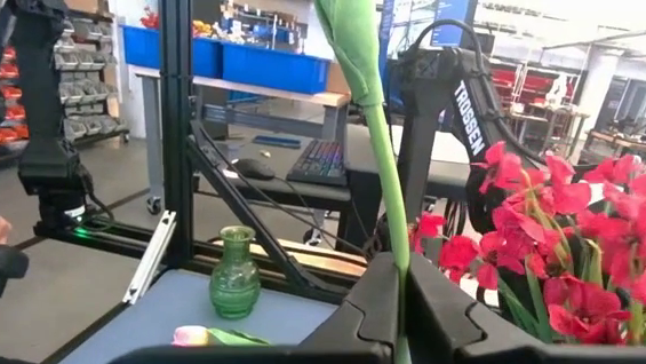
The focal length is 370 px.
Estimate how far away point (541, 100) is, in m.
4.384
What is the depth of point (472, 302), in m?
0.073
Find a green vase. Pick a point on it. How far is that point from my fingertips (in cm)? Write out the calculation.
Where the fingertips would meet: pixel (400, 270), depth ≈ 10.9 cm
Green vase: pixel (234, 279), depth ≈ 52.5 cm
Ahead = object depth - fingertip depth = 52.5 - 10.9 = 41.6 cm
Right of the fingertips ≈ -19.6 cm
Down from the fingertips ≈ 8.4 cm
Straight-line distance = sqrt(ahead^2 + right^2 + down^2) = sqrt(41.6^2 + (-19.6)^2 + 8.4^2) = 46.7 cm
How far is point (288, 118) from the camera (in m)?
2.658
